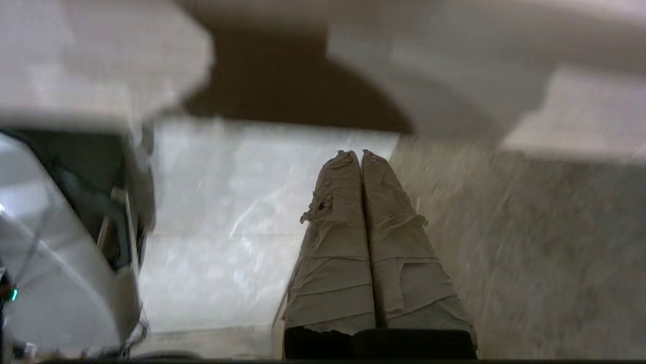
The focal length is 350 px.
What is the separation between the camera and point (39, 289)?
475 mm

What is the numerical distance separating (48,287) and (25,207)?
0.153m

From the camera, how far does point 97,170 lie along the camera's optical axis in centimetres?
46.2

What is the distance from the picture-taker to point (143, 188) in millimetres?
687

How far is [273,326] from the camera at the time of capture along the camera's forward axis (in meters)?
1.241

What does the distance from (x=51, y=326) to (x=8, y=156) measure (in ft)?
1.077

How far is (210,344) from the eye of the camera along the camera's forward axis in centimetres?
115.0

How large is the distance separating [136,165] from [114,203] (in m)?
0.201

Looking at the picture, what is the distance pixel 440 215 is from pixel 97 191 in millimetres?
482

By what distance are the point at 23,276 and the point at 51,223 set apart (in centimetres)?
10.5

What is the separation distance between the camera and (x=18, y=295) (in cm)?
47.7

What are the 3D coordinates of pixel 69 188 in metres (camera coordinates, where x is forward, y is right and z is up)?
(0.409, -0.296, -0.008)

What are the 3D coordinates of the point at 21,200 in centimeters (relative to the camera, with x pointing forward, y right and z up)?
(38.2, -32.9, -2.0)

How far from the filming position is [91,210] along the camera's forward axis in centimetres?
44.6

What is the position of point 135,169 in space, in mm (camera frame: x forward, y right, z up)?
(664, -356, 23)

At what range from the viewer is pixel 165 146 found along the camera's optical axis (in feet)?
2.139

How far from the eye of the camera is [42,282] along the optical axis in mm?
466
